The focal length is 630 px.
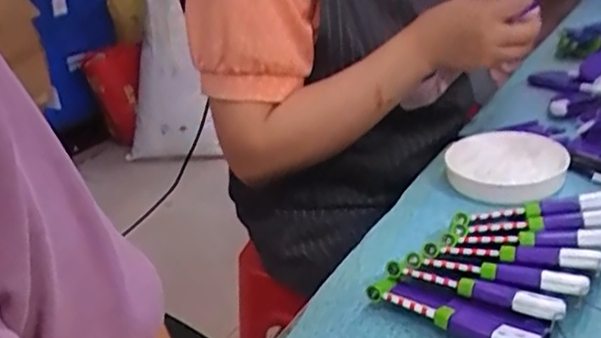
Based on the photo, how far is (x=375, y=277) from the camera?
0.470 meters

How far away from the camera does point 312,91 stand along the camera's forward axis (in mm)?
770

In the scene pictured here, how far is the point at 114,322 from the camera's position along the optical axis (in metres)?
0.291

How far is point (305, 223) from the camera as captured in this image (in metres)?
0.811

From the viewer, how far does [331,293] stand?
46.6 cm

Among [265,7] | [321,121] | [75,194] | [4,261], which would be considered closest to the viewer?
[4,261]

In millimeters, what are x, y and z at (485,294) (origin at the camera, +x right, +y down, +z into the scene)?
(122, 83, 413)

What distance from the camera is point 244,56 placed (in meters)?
0.631

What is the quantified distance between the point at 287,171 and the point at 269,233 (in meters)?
0.085

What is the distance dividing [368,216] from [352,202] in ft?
0.130

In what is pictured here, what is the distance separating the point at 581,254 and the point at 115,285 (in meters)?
0.311

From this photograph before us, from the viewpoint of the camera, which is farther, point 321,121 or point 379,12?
point 321,121

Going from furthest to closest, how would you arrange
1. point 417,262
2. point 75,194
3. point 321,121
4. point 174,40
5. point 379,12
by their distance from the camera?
point 174,40, point 321,121, point 379,12, point 417,262, point 75,194

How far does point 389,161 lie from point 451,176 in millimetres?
205

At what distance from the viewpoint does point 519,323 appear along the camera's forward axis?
386 millimetres

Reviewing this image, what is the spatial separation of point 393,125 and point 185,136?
1787 millimetres

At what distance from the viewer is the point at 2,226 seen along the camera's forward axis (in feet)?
0.748

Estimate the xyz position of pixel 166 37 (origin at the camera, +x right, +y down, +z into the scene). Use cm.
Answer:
(-51.0, -50.0, 238.7)

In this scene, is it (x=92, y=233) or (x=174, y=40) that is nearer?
(x=92, y=233)

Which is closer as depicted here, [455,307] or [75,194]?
[75,194]

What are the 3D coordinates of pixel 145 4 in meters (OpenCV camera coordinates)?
(-0.616, -0.653, 2.489)

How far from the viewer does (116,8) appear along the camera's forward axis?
2.605 meters

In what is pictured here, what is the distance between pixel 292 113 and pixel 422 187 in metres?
0.254
